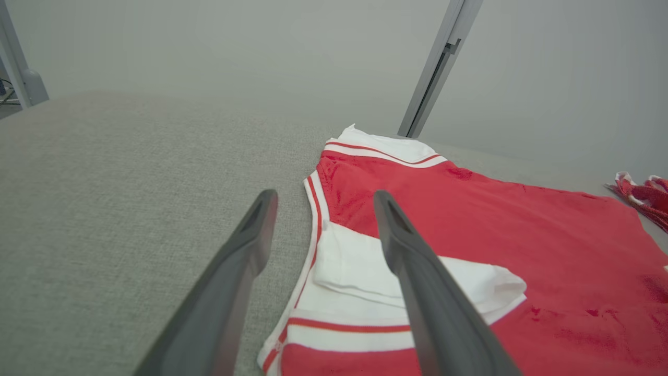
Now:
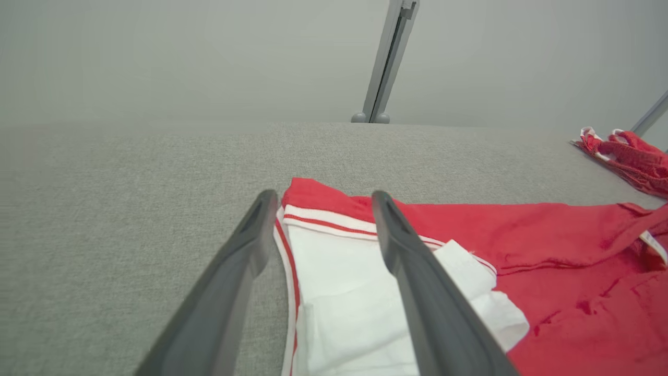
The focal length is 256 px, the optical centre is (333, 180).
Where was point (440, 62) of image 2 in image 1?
[479, 97]
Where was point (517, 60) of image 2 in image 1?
[558, 104]
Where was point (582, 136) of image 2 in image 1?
[617, 180]
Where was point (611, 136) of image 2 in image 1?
[648, 181]
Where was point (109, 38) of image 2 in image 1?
[190, 41]
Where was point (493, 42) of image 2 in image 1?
[535, 83]
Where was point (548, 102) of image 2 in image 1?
[590, 151]
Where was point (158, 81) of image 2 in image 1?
[221, 81]
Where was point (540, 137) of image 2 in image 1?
[573, 176]
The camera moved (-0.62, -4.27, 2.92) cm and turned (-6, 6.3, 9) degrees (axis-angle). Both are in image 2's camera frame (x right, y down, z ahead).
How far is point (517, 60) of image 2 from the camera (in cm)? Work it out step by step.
In image 1: (558, 104)
Lens distortion: too large to triangulate
Depth by eye ≈ 67.9 cm
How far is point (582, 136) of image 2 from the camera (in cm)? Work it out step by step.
In image 1: (617, 180)
Lens distortion: too large to triangulate
Depth by eye ≈ 44.7 cm
